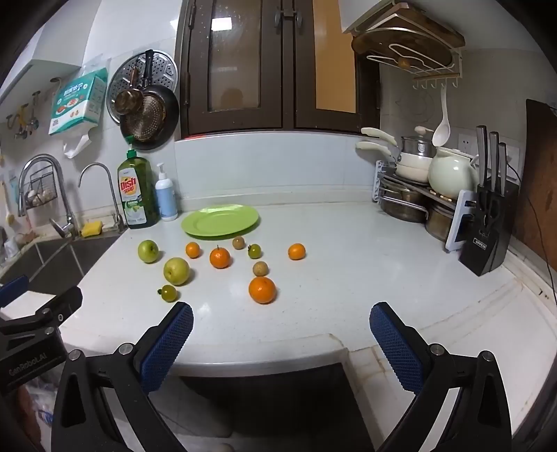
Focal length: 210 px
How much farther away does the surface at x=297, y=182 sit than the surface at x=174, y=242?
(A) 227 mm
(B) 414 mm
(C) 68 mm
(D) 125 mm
A
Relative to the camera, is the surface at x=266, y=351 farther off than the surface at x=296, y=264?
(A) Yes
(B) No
B
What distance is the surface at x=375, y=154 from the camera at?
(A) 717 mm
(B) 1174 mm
A
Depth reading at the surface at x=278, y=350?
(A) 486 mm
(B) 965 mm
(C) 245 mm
C
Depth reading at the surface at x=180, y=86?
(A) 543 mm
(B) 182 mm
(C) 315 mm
A
